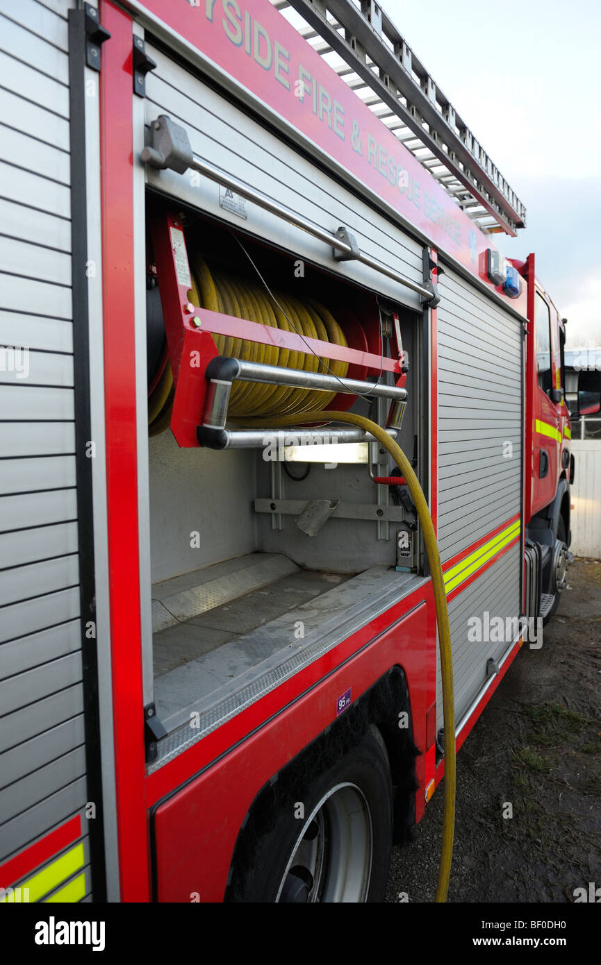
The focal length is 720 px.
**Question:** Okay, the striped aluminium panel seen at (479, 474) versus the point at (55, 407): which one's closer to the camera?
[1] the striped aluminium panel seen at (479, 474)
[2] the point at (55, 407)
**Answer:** 2

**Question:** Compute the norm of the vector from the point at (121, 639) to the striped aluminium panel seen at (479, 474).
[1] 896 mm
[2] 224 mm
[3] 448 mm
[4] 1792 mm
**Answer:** 4

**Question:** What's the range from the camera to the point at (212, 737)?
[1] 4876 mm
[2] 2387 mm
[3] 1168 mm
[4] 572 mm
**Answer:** 3

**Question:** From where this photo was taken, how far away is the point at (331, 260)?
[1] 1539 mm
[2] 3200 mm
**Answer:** 1

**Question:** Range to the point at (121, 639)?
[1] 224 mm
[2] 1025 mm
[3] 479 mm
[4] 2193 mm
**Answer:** 2

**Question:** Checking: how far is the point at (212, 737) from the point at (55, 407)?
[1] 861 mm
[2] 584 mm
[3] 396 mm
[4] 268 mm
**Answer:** 2

